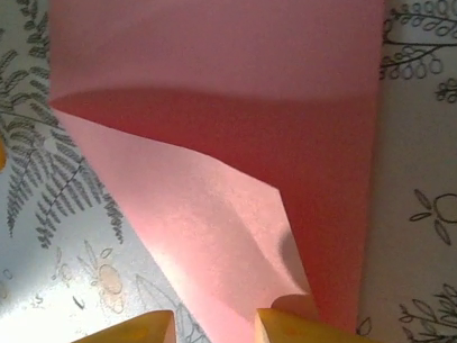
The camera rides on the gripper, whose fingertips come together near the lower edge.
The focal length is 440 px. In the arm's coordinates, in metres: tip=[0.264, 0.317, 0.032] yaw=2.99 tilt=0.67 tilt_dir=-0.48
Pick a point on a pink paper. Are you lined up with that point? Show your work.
Pink paper: pixel (215, 20)
Spot straight below the gripper: (250, 301)
Error right in the picture ≈ -0.011 m
Error up in the picture ≈ 0.065 m
Picture right, in the arm's axes = (cos(yaw), sin(yaw)) = (cos(2.99), sin(2.99)) = (-0.989, 0.151)
Picture up, in the arm's axes = (-sin(yaw), cos(yaw)) = (-0.151, -0.989)
Move = error right × picture right + error up × picture up = -0.011 × (-0.989, 0.151) + 0.065 × (-0.151, -0.989) = (0.001, -0.066) m
Goal = tip + move = (0.264, 0.317) + (0.001, -0.066) = (0.265, 0.251) m
Distance to move = √(0.001² + (-0.066)²) = 0.066 m
Lined up (within 0.02 m)? 0.066 ≥ 0.02, so no
